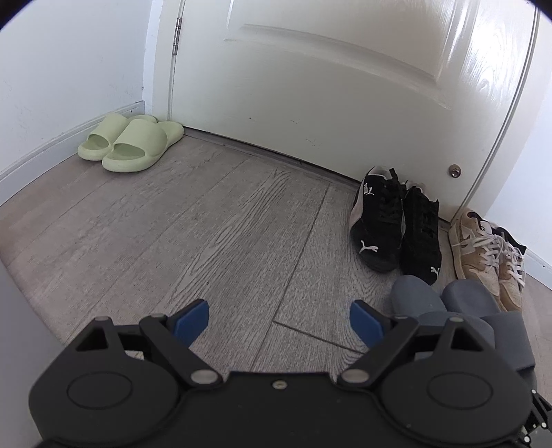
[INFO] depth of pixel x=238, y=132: 59 centimeters
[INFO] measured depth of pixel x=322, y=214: 46 centimeters
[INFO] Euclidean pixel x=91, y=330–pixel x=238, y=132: 59 centimeters
